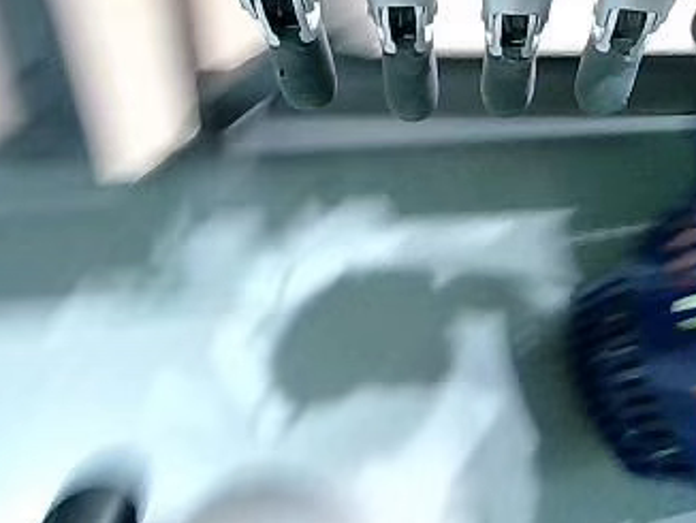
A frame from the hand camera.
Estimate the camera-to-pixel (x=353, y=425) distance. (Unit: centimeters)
That's 63.6 cm.
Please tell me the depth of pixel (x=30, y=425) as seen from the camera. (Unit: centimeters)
Somewhere near 60.5 cm.
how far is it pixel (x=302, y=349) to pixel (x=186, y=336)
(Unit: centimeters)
Around 10.1 cm, point to point.
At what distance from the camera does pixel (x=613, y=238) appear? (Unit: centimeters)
72.0 cm.
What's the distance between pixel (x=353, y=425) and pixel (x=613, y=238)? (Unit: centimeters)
Straight line: 35.5 cm.
